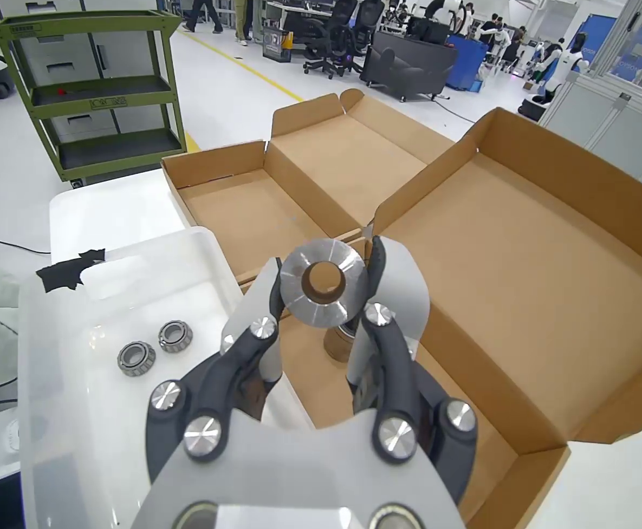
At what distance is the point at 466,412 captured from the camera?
0.232ft

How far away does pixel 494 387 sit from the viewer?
0.290 meters

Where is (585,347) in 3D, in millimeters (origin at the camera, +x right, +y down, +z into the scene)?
(273, 86, 257)

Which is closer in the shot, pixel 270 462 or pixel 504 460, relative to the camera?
pixel 270 462

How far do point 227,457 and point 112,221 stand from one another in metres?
0.521

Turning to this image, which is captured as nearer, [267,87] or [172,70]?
[172,70]

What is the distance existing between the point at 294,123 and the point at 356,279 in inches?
20.87

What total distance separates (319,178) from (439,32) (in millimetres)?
3851

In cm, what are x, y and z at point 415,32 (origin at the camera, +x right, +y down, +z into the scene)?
(112.6, -275.1, 291.1)

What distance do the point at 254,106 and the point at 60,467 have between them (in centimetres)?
275.6

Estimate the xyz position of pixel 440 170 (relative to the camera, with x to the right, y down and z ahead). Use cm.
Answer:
(16.2, -12.8, 35.5)

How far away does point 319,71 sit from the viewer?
11.949ft

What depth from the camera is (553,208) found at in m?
0.312

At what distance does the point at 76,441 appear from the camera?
0.237 meters

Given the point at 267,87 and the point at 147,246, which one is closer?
the point at 147,246

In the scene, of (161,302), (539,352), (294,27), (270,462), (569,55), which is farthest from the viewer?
(569,55)

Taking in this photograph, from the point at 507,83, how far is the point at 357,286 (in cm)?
724.3

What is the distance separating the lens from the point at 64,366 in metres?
0.276

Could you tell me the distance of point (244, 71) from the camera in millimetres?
3039

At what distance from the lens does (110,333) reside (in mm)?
311

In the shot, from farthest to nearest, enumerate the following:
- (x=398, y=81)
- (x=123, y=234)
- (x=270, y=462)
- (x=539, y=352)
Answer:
1. (x=398, y=81)
2. (x=123, y=234)
3. (x=539, y=352)
4. (x=270, y=462)

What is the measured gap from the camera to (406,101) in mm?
3342

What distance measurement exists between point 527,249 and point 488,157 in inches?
5.74
